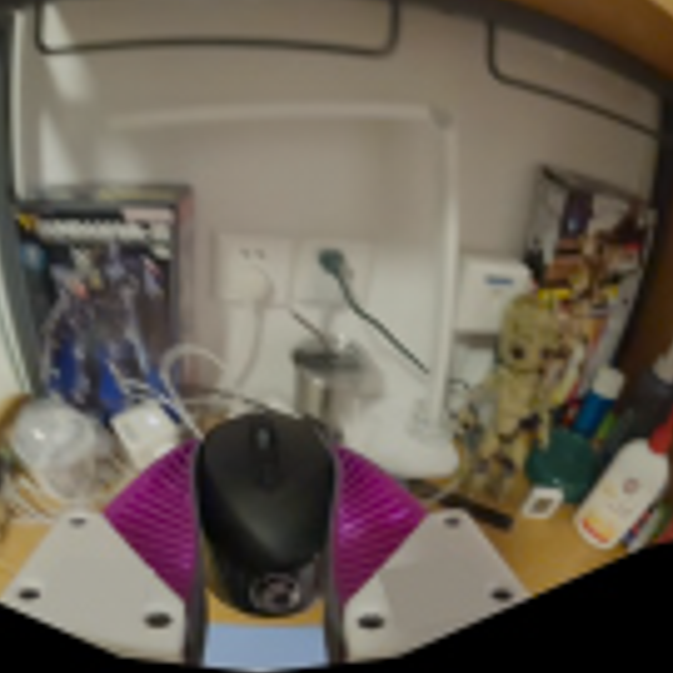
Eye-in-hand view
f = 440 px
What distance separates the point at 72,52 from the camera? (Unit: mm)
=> The depth is 251 mm.
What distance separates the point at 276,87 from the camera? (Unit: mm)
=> The depth is 401 mm.
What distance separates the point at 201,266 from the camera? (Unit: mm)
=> The depth is 496 mm.
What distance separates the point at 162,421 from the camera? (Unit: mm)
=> The depth is 469 mm.
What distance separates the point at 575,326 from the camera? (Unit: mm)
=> The depth is 527 mm.
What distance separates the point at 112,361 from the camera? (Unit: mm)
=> The depth is 460 mm.
